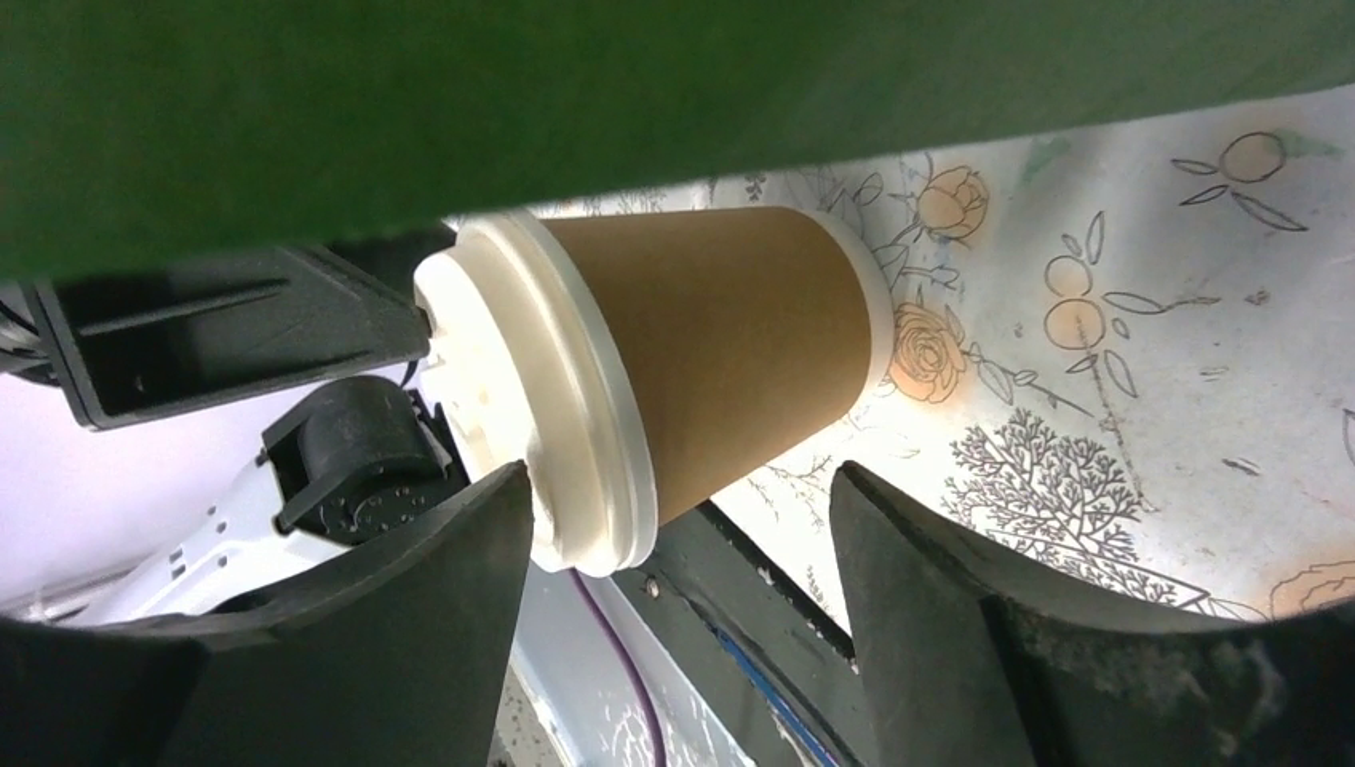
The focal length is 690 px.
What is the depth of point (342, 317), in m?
0.167
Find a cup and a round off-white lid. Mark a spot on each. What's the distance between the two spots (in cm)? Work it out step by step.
Cup: at (660, 342), depth ≈ 13.9 cm
Round off-white lid: at (524, 376), depth ≈ 12.9 cm
Offset in the image plane ≈ 2.6 cm
Depth offset = 13.9 - 12.9 = 1.0 cm
Straight-line distance = sqrt(offset in the image plane^2 + depth offset^2) = sqrt(2.6^2 + 1.0^2) = 2.8 cm
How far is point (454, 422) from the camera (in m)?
0.185
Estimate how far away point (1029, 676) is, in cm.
6.4
